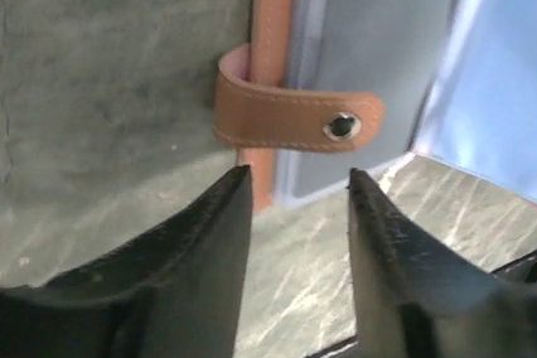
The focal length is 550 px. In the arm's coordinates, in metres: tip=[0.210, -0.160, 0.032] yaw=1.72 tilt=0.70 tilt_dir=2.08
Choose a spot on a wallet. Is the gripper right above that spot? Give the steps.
Wallet: at (498, 34)
Spot straight below the gripper: (264, 145)
Gap right in the image ≈ 0.079 m
Gap up in the image ≈ 0.017 m
Image right, in the arm's axes = (cos(yaw), sin(yaw)) = (cos(1.72), sin(1.72)) = (-0.149, 0.989)
Image up, in the arm's axes = (-sin(yaw), cos(yaw)) = (-0.989, -0.149)
Move = gap right × image right + gap up × image up = 0.079 × (-0.149, 0.989) + 0.017 × (-0.989, -0.149) = (-0.029, 0.076) m
Goal = tip + move = (0.210, -0.160) + (-0.029, 0.076) = (0.181, -0.084) m
Distance to move = √((-0.029)² + 0.076²) = 0.081 m
Lined up (within 0.02 m)? 0.081 ≥ 0.02, so no
